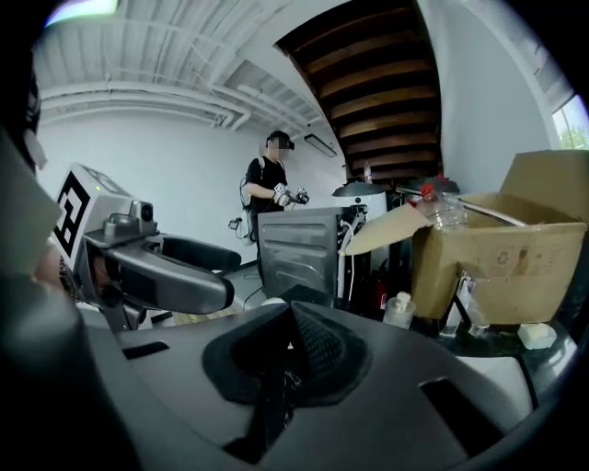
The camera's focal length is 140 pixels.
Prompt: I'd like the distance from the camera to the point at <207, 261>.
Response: 0.5 feet

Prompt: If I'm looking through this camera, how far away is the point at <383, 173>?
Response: 6.0 feet

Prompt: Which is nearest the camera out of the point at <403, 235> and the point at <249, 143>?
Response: the point at <403, 235>

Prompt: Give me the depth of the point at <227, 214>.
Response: 6.3 feet

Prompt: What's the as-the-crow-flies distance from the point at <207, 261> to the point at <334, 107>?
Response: 6.4 feet

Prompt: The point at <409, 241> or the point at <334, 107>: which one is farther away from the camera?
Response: the point at <334, 107>

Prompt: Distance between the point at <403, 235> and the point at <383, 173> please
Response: 7.0 feet

